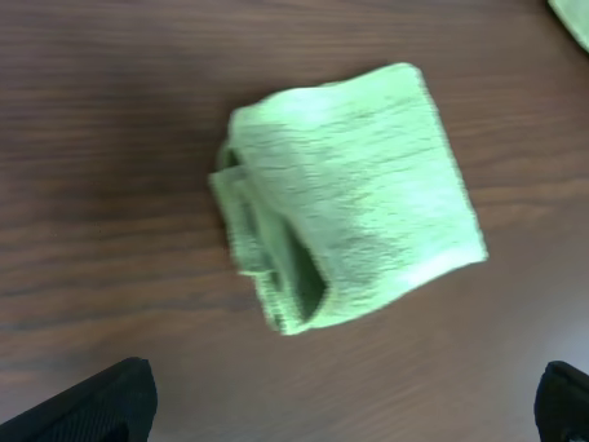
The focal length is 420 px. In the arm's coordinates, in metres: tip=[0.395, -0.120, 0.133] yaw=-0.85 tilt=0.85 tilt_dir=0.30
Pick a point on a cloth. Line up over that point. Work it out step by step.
Cloth: at (351, 213)
Where the gripper would land: (224, 370)
Error right in the picture ~ 0.052 m
Error up in the picture ~ 0.081 m
Picture right, in the arm's axes = (cos(yaw), sin(yaw)) = (cos(-0.85), sin(-0.85)) = (0.660, -0.751)
Picture up, in the arm's axes = (-sin(yaw), cos(yaw)) = (0.751, 0.660)
Move = error right * picture right + error up * picture up = 0.052 * (0.660, -0.751) + 0.081 * (0.751, 0.660) = (0.095, 0.014) m
New position = tip + move = (0.395, -0.120) + (0.095, 0.014) = (0.490, -0.106) m
Length of the move = sqrt(0.095**2 + 0.014**2) = 0.096 m
Lined up before moving (within 0.02 m)? 0.096 >= 0.02, so no
